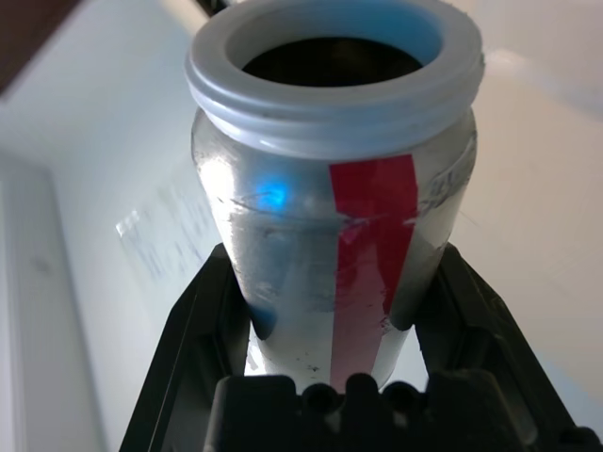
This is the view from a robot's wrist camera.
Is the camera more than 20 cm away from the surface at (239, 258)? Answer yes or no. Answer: no
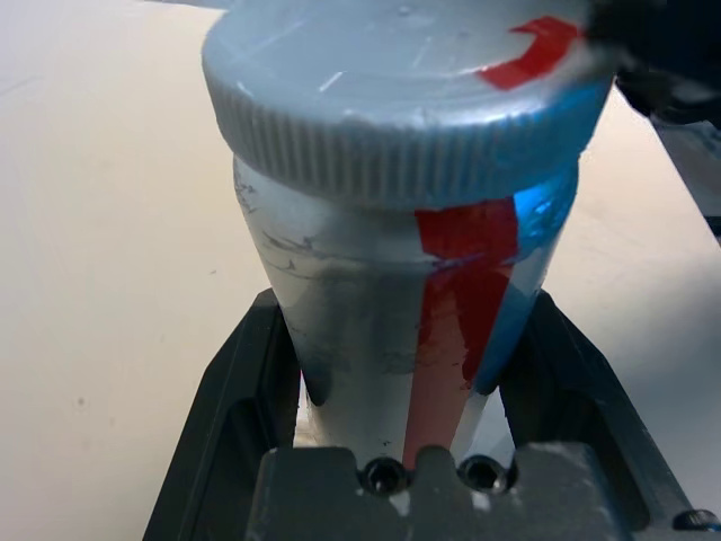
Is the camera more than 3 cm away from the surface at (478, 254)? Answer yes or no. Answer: yes
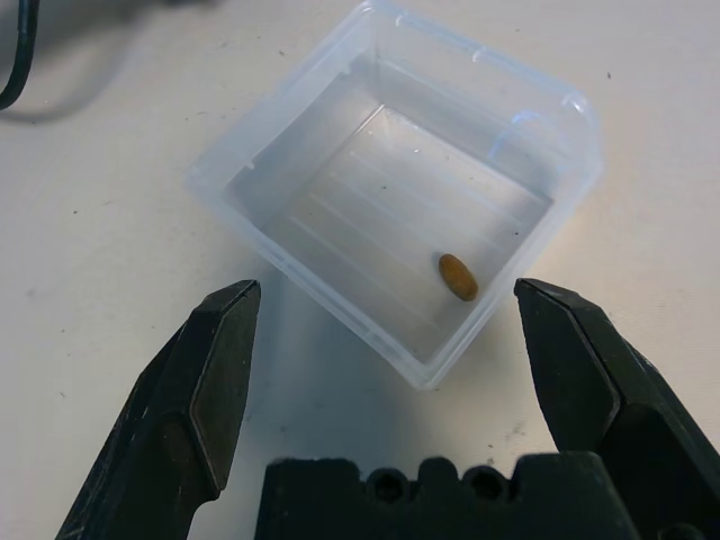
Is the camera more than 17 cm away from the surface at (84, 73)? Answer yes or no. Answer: yes
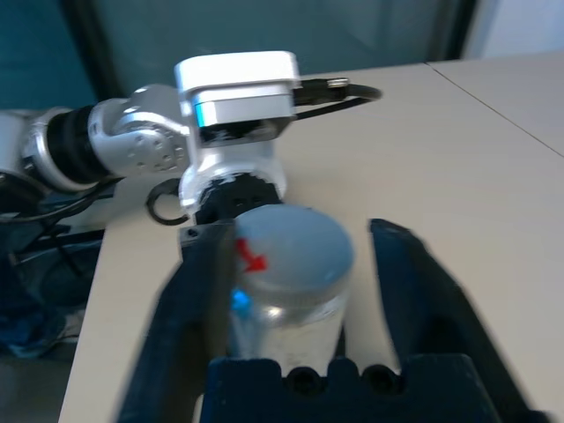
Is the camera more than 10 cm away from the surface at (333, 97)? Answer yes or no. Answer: yes
